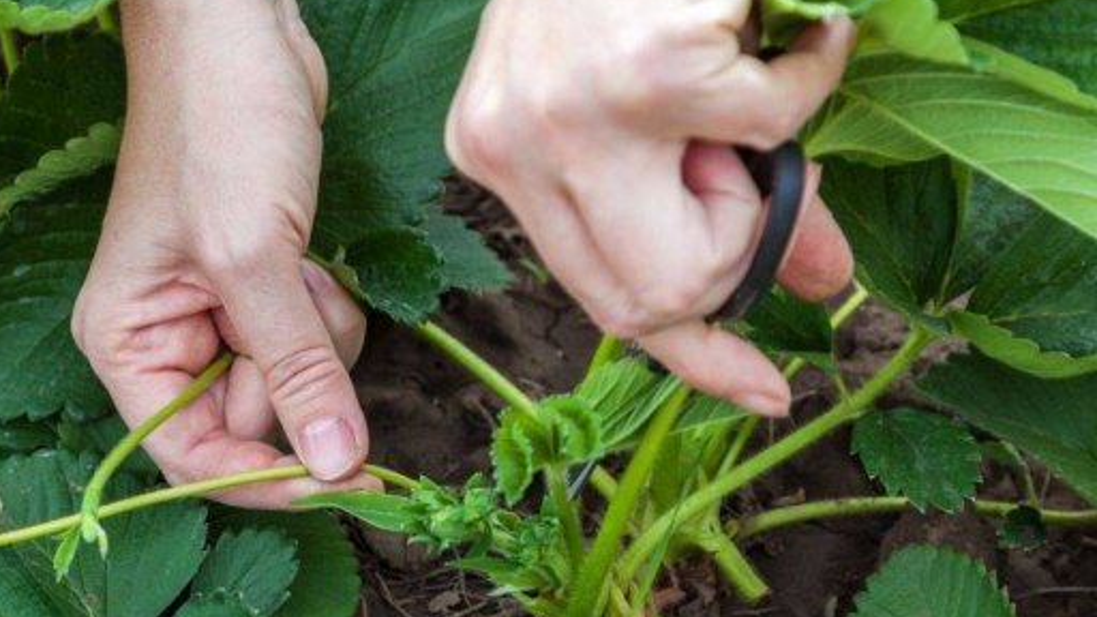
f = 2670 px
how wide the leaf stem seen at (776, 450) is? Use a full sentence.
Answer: The leaf stem seen at (776, 450) is approximately 0.2 in in width.
